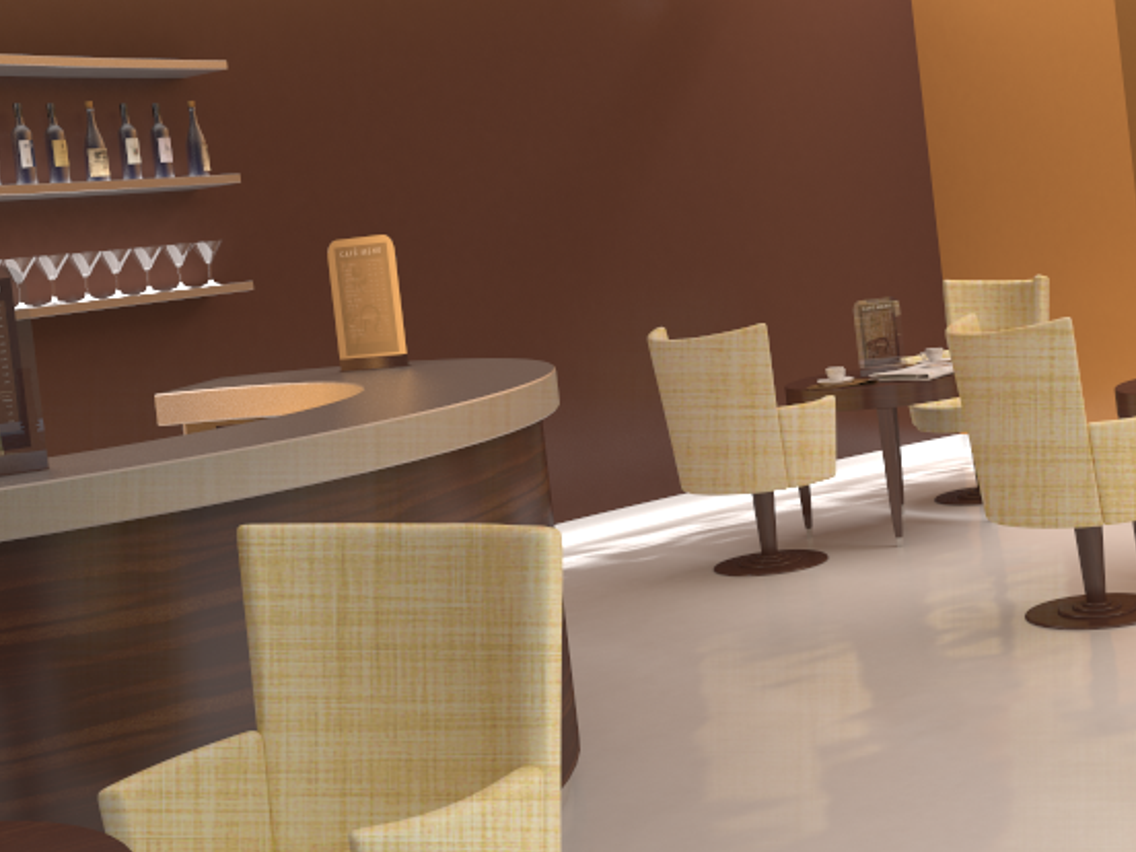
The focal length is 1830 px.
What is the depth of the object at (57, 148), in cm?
653.8
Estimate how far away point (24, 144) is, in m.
6.361
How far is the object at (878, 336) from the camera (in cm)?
804.1
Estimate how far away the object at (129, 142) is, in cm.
684.0
